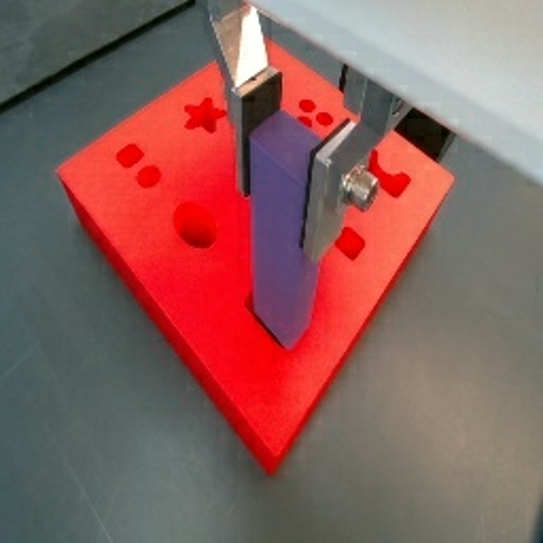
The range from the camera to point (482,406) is 0.24 meters.
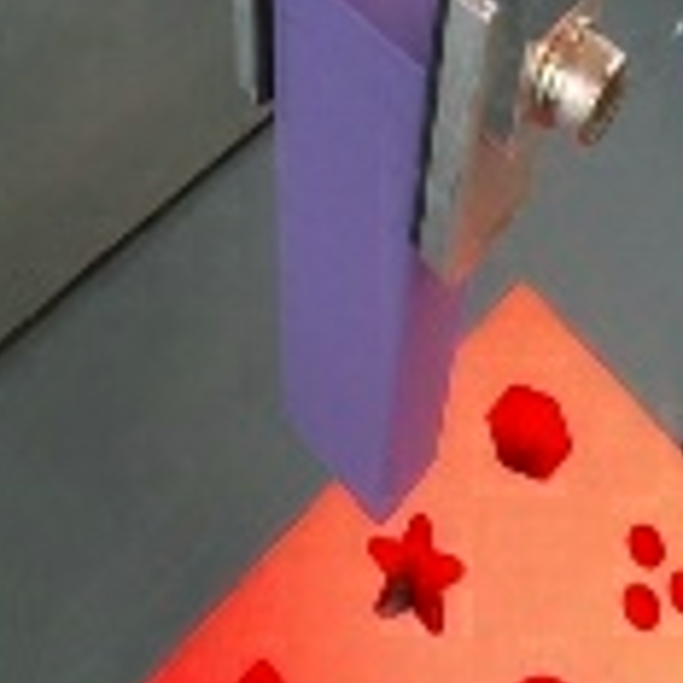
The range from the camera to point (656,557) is 0.37 meters.
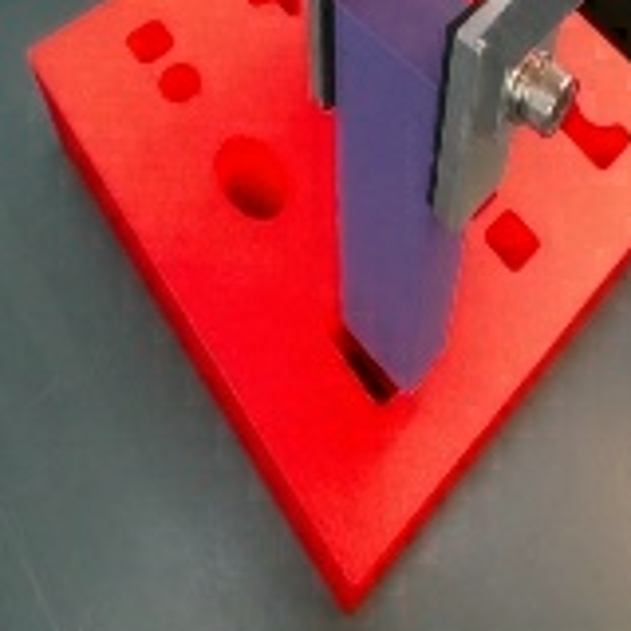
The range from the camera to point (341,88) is 0.14 meters.
